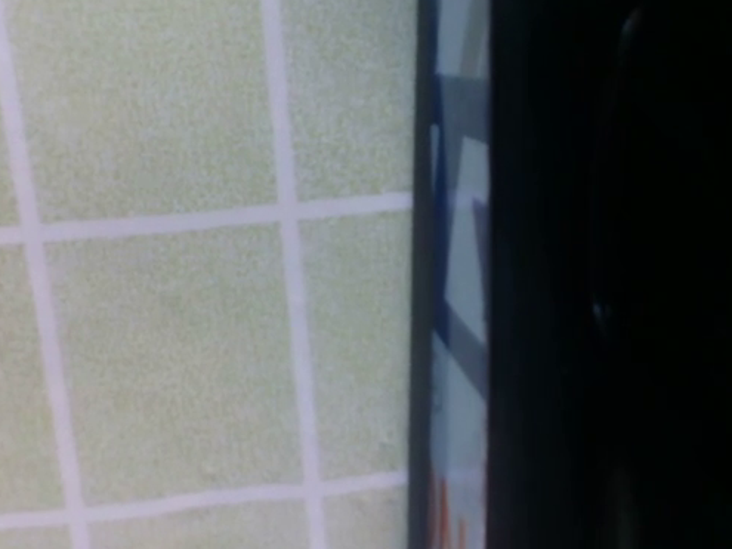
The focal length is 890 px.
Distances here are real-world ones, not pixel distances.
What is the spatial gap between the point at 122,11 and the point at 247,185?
0.030 metres

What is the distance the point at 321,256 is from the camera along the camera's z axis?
0.464 ft

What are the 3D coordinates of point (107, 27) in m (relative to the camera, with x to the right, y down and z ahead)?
(-0.037, -0.035, 0.129)

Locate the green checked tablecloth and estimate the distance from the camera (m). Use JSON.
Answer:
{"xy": [141, 281], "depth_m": 0.139}

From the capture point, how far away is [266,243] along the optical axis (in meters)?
0.140

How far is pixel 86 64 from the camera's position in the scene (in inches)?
5.12

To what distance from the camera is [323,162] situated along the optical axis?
0.138 meters

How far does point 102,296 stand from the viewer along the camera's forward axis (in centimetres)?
13.9

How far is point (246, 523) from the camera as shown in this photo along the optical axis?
151 mm

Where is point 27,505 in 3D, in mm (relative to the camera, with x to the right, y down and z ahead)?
(-55, 38, 145)

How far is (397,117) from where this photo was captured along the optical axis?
0.452 ft

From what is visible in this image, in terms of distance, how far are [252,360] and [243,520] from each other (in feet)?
0.094

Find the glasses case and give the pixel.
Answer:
(460,281)

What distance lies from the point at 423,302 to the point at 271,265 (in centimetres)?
2.5

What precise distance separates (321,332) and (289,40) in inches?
1.79

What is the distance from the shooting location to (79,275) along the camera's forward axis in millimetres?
137
